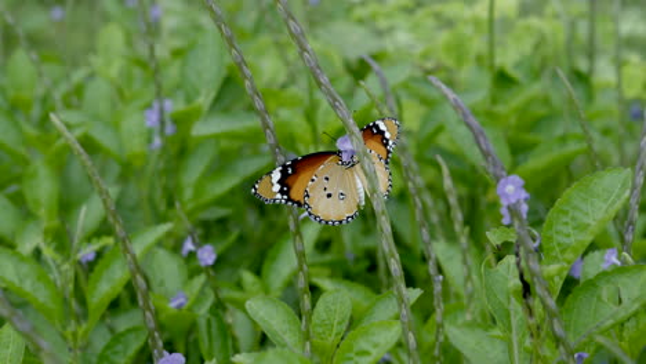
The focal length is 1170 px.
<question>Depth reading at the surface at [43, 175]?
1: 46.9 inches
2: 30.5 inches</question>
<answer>2</answer>
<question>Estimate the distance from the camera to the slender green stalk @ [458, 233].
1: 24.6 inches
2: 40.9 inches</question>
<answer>1</answer>
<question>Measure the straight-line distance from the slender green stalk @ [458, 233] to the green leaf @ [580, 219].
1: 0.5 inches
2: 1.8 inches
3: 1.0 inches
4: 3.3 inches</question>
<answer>4</answer>
